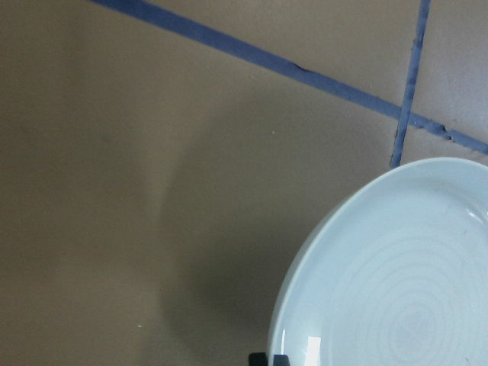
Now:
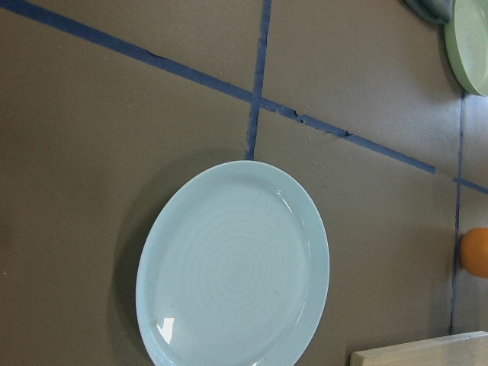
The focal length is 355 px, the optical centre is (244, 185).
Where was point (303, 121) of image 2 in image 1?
[450, 138]
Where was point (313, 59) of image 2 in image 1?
[469, 61]
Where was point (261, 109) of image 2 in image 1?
[409, 126]
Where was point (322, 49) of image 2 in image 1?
[480, 47]
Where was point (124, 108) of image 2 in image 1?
[269, 135]
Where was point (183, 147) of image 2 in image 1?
[324, 177]
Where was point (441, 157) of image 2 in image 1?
out of view
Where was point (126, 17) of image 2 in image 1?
[276, 24]
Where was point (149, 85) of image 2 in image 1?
[296, 105]
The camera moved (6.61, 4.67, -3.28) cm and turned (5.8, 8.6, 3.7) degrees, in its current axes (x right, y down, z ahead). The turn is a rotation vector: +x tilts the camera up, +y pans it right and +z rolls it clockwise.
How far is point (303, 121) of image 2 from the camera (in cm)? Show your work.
In image 1: (450, 138)
Lens distortion: small
Without the rotation = (450, 138) rotated by (-5.8, -8.6, -3.7) degrees = (381, 166)
Disparity in x = 381 - 303 = 78 px
Pixels from centre = 381 - 244 = 137 px
Depth = (focal length * move right - pixels from centre * move ahead) / disparity = (355 * 6.61 - 137 * (-3.28)) / 78 = (2346.55 - (-449.36)) / 78 = 2795.91 / 78 = 35.8 cm
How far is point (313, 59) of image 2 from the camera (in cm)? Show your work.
In image 1: (469, 61)
Lens distortion: small
Without the rotation = (469, 61) rotated by (-5.8, -8.6, -3.7) degrees = (389, 97)
Disparity in x = 389 - 313 = 76 px
Pixels from centre = 389 - 244 = 145 px
Depth = (focal length * move right - pixels from centre * move ahead) / disparity = (355 * 6.61 - 145 * (-3.28)) / 76 = (2346.55 - (-475.6)) / 76 = 2822.15 / 76 = 37.1 cm
